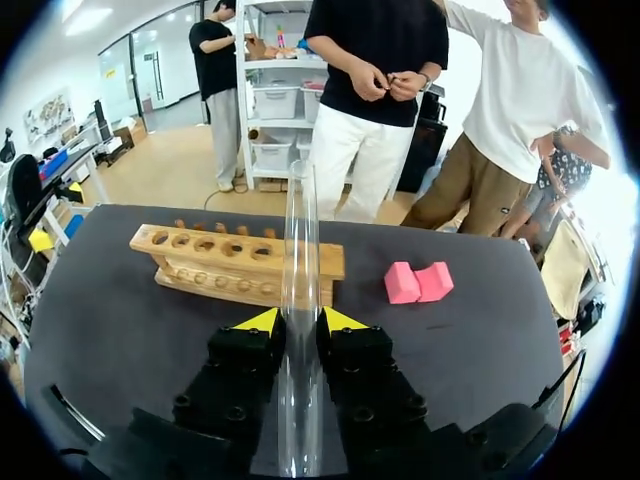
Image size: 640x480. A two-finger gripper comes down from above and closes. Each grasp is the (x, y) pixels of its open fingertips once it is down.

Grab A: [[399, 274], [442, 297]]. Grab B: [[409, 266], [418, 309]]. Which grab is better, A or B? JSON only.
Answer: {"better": "B", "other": "finger_hits_object"}

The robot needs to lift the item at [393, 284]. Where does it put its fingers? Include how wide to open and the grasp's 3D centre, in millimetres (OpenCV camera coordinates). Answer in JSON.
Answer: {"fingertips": [[412, 265], [430, 309]], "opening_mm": 74, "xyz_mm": [158, 74, 256]}

